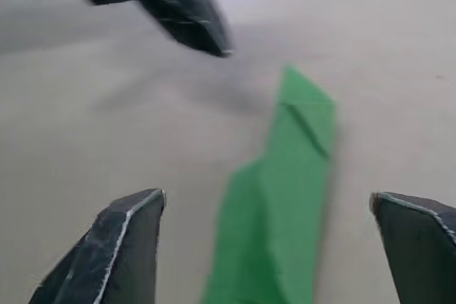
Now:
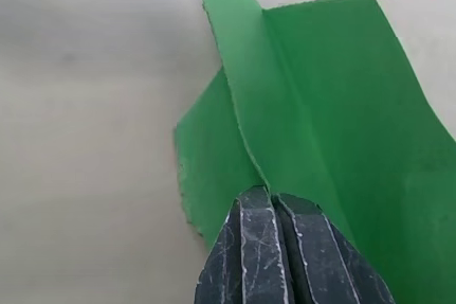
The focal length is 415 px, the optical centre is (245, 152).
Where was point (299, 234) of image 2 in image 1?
on the gripper
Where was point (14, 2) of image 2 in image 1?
[186, 128]
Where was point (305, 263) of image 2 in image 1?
on the gripper
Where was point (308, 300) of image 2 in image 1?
on the gripper
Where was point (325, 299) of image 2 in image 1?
on the gripper
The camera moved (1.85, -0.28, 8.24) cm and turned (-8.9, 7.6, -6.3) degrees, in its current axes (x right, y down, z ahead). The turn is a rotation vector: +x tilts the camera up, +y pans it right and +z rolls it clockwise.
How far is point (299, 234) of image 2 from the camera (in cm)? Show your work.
Same point in image 1: it moves with the camera, so can't triangulate
Depth ≈ 7.2 cm
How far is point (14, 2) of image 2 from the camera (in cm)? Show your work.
Same point in image 1: (186, 128)
Lens distortion: small
Corrected for the turn = (186, 128) rotated by (8.9, -7.6, 6.3) degrees = (133, 51)
Disparity in x = 133 - 14 = 119 px
Pixels from centre = 133 - 245 = -112 px
Depth = (focal length * move right - pixels from centre * move ahead) / disparity = (415 * 1.85 - (-112) * 8.24) / 119 = (767.75 - (-922.88)) / 119 = 1690.63 / 119 = 14.2 cm
